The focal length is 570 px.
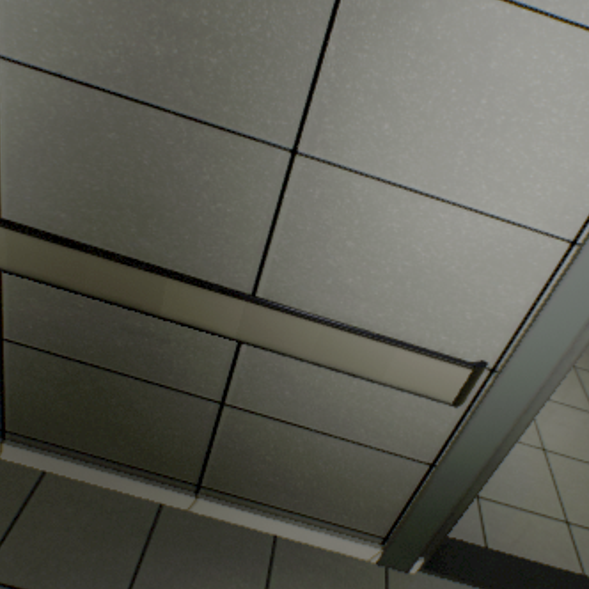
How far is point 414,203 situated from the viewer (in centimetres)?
157

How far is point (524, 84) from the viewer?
1.38 meters

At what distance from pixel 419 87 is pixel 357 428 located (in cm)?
119

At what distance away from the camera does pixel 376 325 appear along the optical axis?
1.80 meters

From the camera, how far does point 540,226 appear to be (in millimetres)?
1560

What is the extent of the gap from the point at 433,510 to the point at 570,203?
1296 mm

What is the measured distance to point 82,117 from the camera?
5.11ft

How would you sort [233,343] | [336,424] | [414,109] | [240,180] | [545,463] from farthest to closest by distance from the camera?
[545,463]
[336,424]
[233,343]
[240,180]
[414,109]

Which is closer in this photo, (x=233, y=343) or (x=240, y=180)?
(x=240, y=180)

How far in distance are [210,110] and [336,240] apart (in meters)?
0.50

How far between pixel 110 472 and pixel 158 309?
91 centimetres

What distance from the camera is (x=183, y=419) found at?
2132 millimetres

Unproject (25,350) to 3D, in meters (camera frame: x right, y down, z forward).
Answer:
(-0.96, 0.20, 2.04)

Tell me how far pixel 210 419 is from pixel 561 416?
8.50 ft

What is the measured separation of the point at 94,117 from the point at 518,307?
1332 millimetres

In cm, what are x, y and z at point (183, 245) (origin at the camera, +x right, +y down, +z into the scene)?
(-34, -15, 173)

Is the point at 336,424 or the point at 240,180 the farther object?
the point at 336,424

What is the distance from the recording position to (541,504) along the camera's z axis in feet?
9.77

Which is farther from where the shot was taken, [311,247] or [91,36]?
[311,247]

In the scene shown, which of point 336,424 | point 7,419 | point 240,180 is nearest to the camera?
point 240,180

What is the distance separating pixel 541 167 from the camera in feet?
4.84

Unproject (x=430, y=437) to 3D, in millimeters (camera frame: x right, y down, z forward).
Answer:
(489, 516, 2029)

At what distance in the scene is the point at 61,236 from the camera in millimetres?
1769
